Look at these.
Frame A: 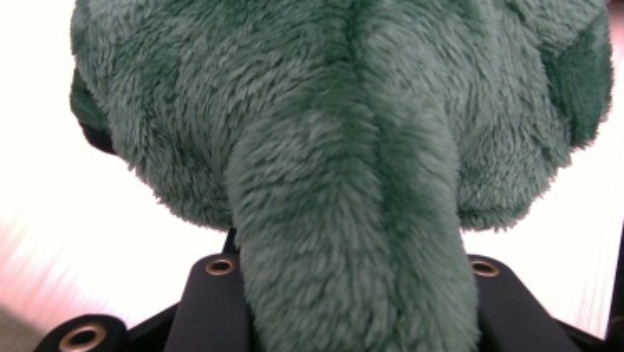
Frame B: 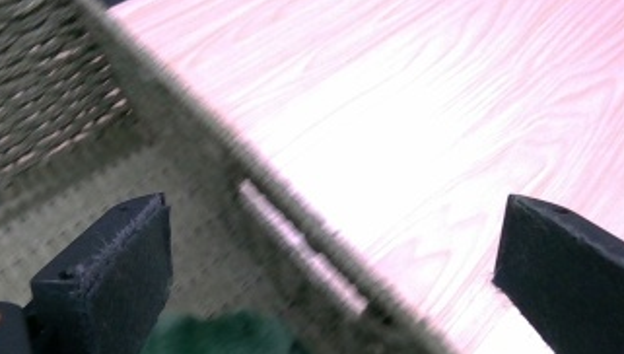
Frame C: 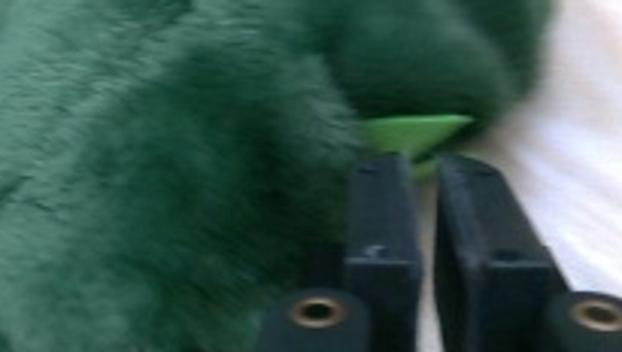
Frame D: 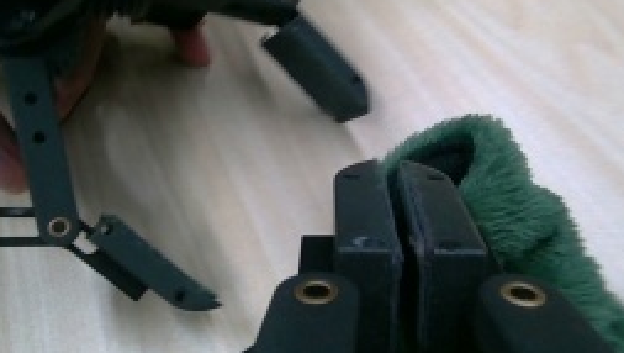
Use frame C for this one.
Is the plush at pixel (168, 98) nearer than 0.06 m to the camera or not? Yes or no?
no
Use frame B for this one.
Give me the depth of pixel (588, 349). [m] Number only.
0.074
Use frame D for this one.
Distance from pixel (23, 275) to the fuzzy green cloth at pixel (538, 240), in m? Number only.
0.169
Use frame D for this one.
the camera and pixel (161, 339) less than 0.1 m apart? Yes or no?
no
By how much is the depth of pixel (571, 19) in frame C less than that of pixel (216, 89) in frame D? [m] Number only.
0.053
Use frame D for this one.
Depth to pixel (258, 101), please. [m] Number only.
0.215
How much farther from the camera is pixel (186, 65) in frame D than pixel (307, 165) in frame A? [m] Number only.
0.165
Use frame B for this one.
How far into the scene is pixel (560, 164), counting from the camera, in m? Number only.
0.322
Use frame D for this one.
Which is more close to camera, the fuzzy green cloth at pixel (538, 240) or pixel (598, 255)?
fuzzy green cloth at pixel (538, 240)
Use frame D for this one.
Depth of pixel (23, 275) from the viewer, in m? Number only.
0.190
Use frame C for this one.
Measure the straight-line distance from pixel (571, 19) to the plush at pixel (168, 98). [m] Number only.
0.109
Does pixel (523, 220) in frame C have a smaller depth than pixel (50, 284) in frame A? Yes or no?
yes
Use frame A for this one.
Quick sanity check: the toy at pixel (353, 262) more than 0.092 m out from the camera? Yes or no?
no
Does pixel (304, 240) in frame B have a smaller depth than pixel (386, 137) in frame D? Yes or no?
yes
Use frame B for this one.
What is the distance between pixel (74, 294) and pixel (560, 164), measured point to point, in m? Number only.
0.343
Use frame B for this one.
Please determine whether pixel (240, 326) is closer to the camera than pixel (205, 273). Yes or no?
yes
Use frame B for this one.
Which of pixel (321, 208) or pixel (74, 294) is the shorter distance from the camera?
pixel (74, 294)
